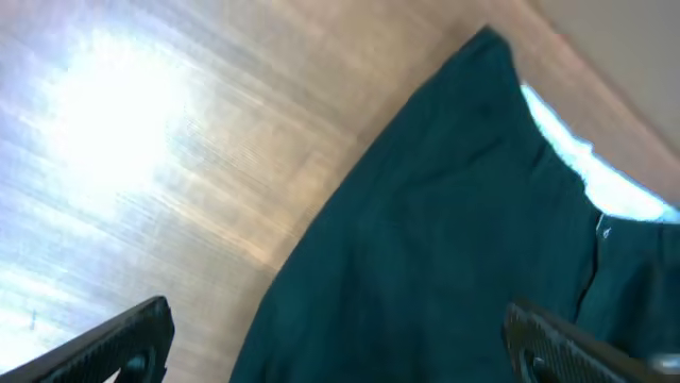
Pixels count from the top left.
the black shorts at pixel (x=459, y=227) depth estimate - 33.7cm
